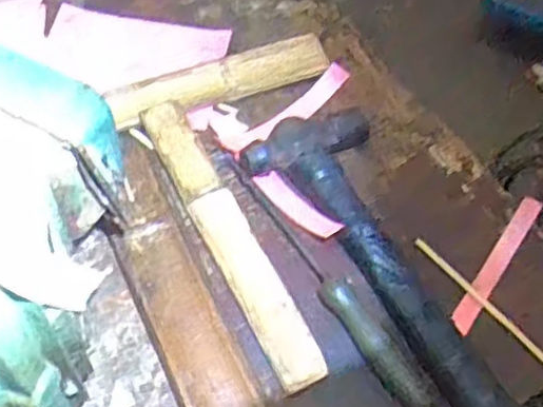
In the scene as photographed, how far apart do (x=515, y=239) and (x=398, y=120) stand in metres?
0.141

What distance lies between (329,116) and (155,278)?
195mm

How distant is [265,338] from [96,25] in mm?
331

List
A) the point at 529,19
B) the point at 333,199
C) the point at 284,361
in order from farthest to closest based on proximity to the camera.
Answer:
the point at 529,19 > the point at 333,199 > the point at 284,361

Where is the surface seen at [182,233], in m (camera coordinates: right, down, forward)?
(-0.065, 0.022, 0.508)

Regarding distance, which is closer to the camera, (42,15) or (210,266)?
(210,266)

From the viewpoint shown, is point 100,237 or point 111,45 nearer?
point 100,237

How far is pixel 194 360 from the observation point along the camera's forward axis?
1.492 ft

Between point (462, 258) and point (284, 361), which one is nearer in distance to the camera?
point (284, 361)

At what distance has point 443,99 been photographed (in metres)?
1.758

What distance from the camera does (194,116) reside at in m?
0.572

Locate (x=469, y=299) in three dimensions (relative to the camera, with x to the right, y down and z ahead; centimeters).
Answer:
(14.0, 6.8, 49.8)

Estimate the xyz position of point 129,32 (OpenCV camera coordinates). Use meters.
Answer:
(-0.128, -0.154, 0.620)

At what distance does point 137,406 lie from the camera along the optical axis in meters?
0.451

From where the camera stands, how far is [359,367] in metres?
0.463

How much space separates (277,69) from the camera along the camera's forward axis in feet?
1.920

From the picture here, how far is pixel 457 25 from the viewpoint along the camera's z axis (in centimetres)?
163.4

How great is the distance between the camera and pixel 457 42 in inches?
65.06

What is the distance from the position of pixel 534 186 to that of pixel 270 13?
2.558 ft

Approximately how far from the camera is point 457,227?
52.8cm

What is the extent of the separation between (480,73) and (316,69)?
1.130 m

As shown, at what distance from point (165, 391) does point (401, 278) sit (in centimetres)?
17.5

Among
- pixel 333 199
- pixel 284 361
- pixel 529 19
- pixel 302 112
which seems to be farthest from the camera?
pixel 529 19
